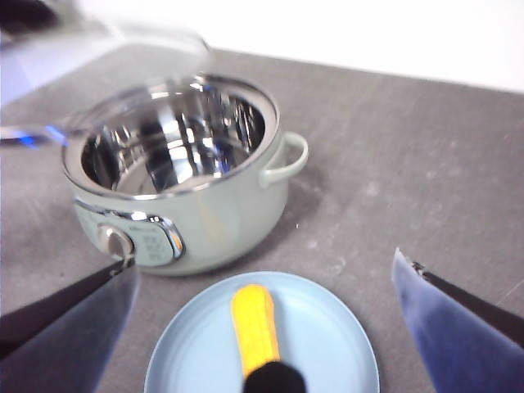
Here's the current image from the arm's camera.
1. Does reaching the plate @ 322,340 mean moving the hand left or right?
right
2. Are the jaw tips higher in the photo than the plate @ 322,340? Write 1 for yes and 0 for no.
1
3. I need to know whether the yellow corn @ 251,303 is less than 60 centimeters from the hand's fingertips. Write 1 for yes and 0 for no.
1
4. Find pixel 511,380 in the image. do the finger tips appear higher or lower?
higher
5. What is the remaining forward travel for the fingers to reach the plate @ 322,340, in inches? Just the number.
6.5
